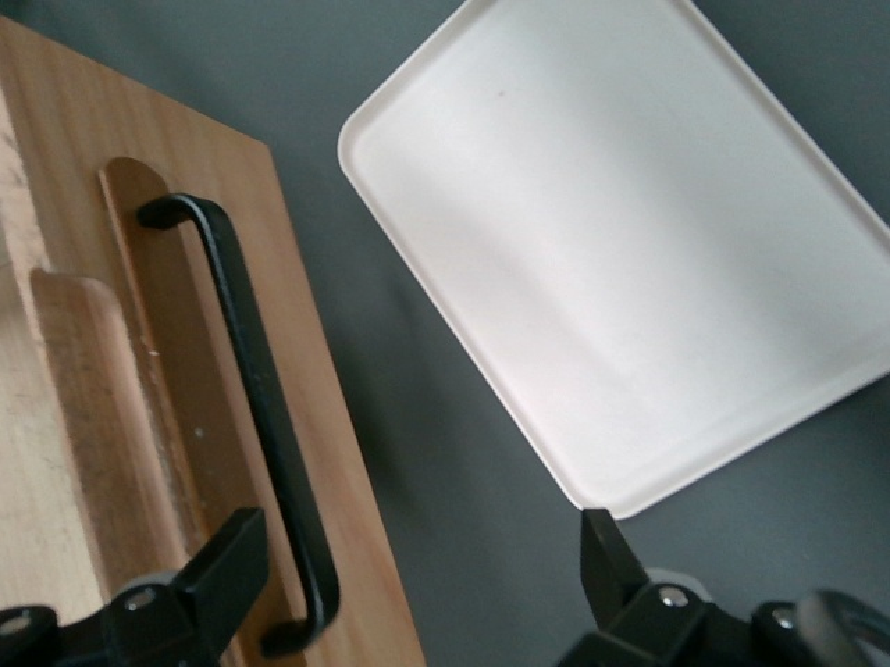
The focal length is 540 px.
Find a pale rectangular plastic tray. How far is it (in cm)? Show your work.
Position in the image: (657, 270)
Opposite edges: (459, 337), (784, 113)
Size in pixels = sqrt((784 - 459)^2 + (337 - 113)^2) = 395 px
True size ≈ 27.2 cm
Distance from the camera = focal length * true size / size in pixels = 540 * 27.2 / 395 = 37.2 cm
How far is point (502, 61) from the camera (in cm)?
41.0
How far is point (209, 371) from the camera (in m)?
0.199
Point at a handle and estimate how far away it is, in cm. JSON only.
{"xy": [162, 214], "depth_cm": 18.9}
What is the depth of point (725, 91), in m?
0.362
